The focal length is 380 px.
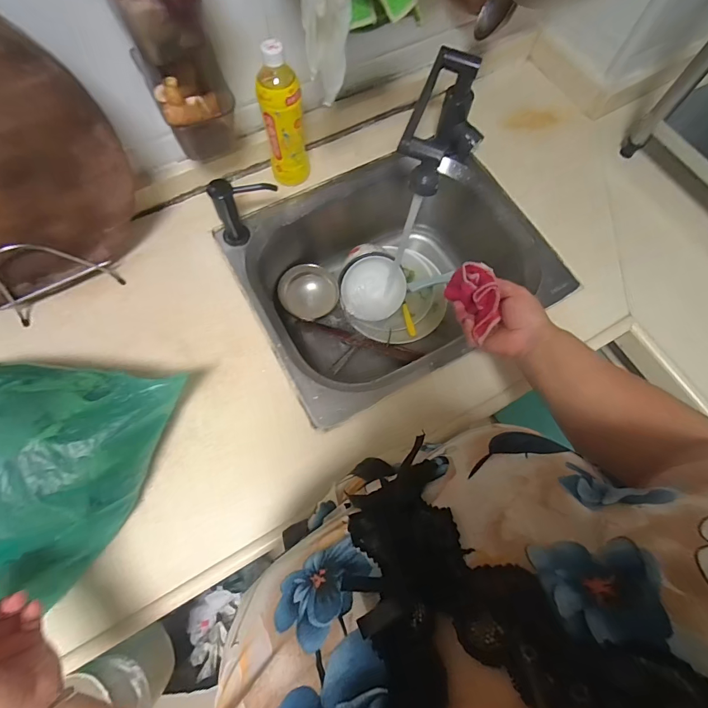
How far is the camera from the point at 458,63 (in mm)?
592

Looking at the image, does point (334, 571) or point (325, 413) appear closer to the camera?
point (334, 571)

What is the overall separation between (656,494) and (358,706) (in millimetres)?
191

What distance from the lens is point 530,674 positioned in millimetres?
164

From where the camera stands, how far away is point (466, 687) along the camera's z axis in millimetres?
173

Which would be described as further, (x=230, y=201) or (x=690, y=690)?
(x=230, y=201)

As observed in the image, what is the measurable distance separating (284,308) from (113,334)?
30.4 cm

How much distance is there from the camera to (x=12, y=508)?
1.259 feet

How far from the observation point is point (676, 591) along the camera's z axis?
0.513 feet

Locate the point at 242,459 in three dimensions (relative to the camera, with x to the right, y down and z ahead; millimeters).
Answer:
(-155, 148, 531)

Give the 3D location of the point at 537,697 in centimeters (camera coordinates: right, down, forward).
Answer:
(7.6, 14.2, 15.8)

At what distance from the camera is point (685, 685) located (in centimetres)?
13.4

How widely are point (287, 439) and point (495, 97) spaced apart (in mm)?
943

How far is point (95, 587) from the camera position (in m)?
0.475

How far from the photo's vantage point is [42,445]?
1.289 ft

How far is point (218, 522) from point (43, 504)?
19.3 centimetres

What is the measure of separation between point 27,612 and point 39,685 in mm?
61

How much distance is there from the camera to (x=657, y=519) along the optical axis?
0.187m

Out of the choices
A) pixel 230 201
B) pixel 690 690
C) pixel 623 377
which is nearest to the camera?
pixel 690 690

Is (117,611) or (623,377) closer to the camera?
(623,377)

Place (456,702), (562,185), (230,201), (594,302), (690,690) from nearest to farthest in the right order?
(690,690) → (456,702) → (230,201) → (594,302) → (562,185)

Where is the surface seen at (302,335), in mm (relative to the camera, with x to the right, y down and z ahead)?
(-107, -38, 796)

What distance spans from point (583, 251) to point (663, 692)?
2.340 feet
